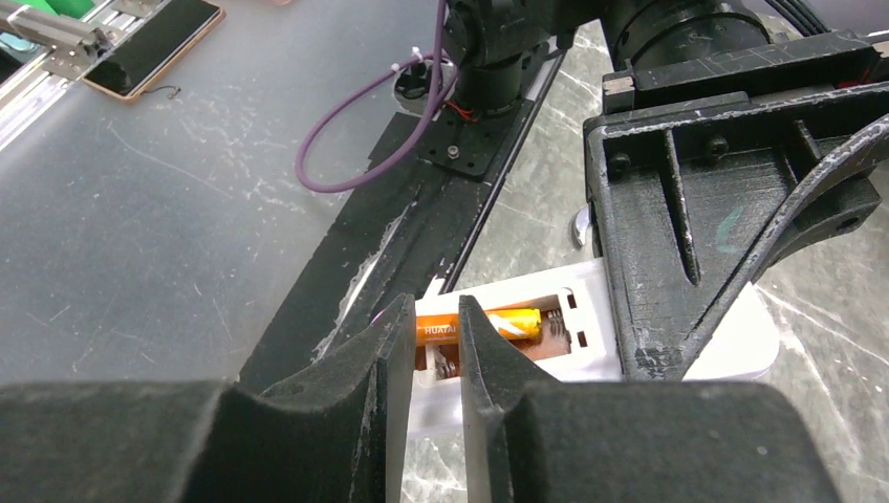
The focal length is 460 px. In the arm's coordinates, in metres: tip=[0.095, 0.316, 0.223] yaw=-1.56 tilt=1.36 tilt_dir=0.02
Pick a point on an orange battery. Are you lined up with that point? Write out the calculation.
Orange battery: pixel (517, 322)
Going straight down, the gripper lands at: (436, 313)
Gap right in the image ~ 0.027 m
Gap up in the image ~ -0.004 m
Image right, in the arm's axes = (cos(yaw), sin(yaw)) = (cos(-1.56), sin(-1.56)) = (0.011, -1.000)
Image up, in the arm's axes = (-sin(yaw), cos(yaw)) = (1.000, 0.011)
Move = gap right * image right + gap up * image up = 0.027 * (0.011, -1.000) + (-0.004) * (1.000, 0.011) = (-0.004, -0.027) m
Target = tip + move = (0.095, 0.316) + (-0.004, -0.027) = (0.091, 0.289) m
Distance to move = sqrt((-0.004)**2 + (-0.027)**2) = 0.027 m
Lined up (within 0.02 m)? 0.027 >= 0.02, so no
